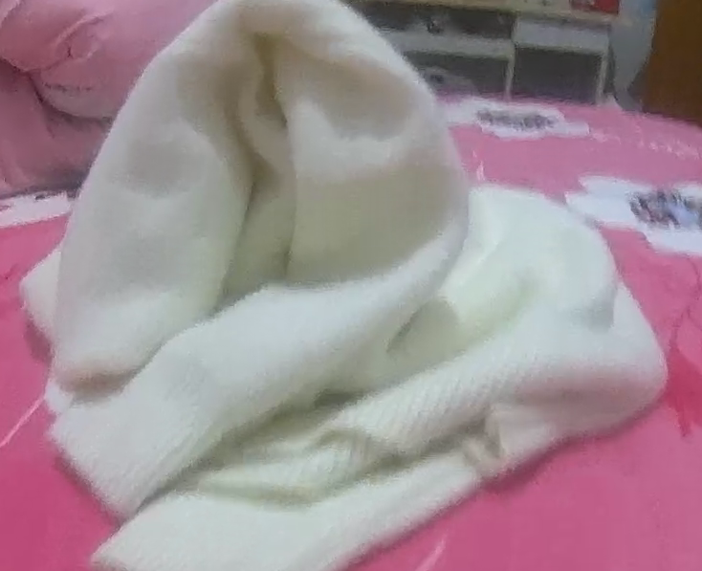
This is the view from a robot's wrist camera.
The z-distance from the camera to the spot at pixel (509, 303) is 12.8 in.
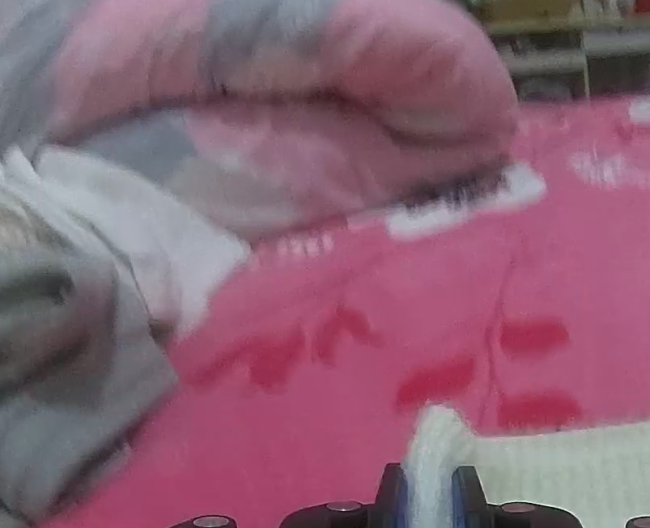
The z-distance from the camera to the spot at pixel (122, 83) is 24.9 in.
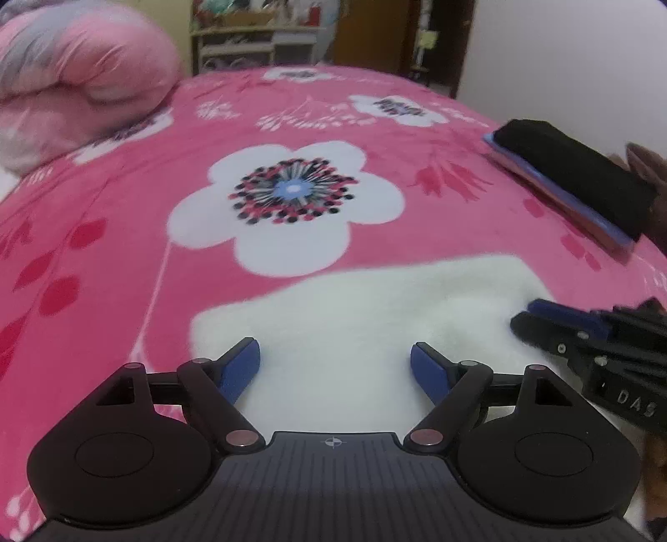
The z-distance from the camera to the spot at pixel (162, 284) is 8.6 in.
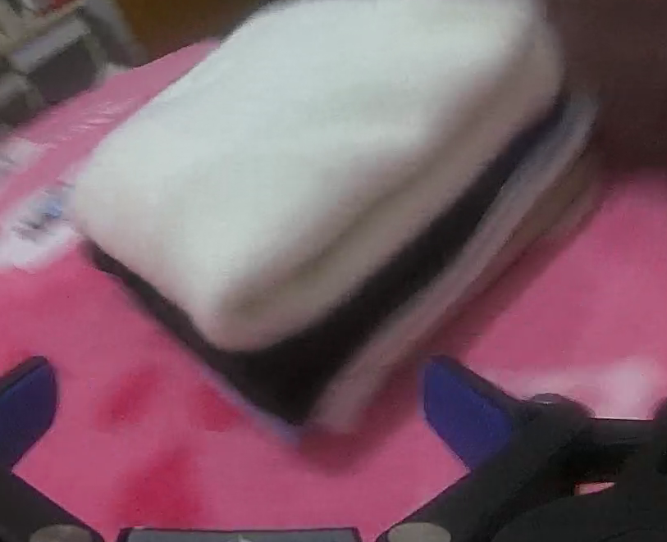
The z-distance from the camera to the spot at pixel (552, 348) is 10.0 in.
